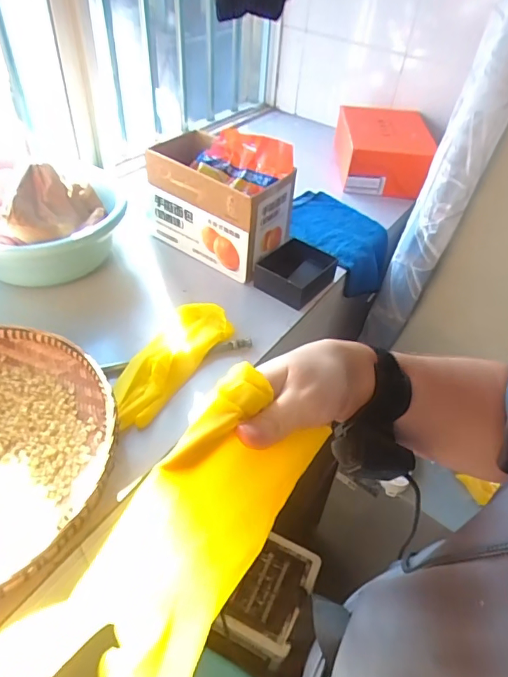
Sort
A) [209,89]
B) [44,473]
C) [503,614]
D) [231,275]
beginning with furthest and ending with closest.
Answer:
1. [209,89]
2. [231,275]
3. [44,473]
4. [503,614]

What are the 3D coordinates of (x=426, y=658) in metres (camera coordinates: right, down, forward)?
(0.101, 0.187, 0.270)

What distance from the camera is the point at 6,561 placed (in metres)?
0.49

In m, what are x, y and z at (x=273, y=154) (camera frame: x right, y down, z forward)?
(0.039, -0.356, 0.896)

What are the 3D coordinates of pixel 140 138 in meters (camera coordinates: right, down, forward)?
(-0.385, -0.680, 1.574)

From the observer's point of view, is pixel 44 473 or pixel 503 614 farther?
pixel 44 473

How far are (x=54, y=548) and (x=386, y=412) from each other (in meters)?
0.36

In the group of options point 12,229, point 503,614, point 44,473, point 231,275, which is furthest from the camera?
point 231,275

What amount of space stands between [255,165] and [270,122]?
2.813 feet

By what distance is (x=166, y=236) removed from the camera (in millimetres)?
1015

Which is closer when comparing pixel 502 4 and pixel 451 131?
pixel 502 4

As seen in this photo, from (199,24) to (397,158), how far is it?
1.21 m

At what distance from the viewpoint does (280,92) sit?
88.01 inches

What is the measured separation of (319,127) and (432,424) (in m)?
1.56

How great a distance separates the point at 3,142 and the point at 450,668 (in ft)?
4.55

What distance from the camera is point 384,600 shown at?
0.33 meters

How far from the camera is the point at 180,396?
705 mm

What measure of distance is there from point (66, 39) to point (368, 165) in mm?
789

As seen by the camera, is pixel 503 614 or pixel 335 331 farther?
pixel 335 331

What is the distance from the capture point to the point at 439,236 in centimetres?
90.2

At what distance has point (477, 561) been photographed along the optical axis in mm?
258

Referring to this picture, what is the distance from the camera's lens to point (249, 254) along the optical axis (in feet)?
2.96

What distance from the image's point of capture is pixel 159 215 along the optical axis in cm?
99.2
